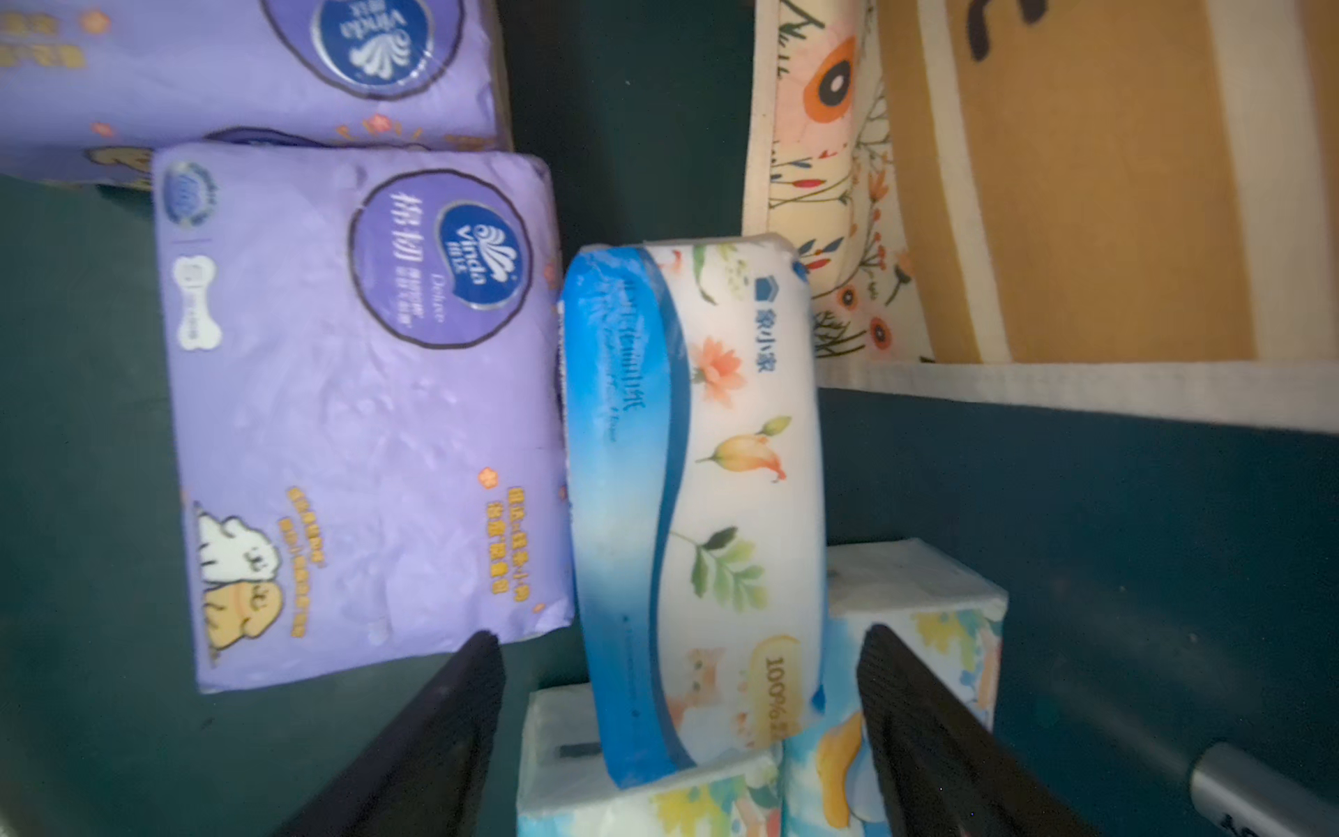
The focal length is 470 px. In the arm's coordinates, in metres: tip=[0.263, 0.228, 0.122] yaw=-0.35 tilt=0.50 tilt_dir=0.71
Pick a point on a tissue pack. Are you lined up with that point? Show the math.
Tissue pack: pixel (696, 507)
Spot straight below the gripper: (644, 613)
Error right in the picture ≈ 0.012 m
Error up in the picture ≈ 0.026 m
Picture right, in the arm's axes = (cos(yaw), sin(yaw)) = (cos(-0.35), sin(-0.35)) = (0.939, -0.343)
Picture up, in the arm's axes = (-sin(yaw), cos(yaw)) = (0.343, 0.939)
Move = error right × picture right + error up × picture up = 0.012 × (0.939, -0.343) + 0.026 × (0.343, 0.939) = (0.020, 0.020) m
New position = tip + move = (0.263, 0.228) + (0.020, 0.020) = (0.283, 0.248) m
Distance to move = √(0.020² + 0.020²) = 0.028 m
Lined up (within 0.02 m)? 0.028 ≥ 0.02, so no
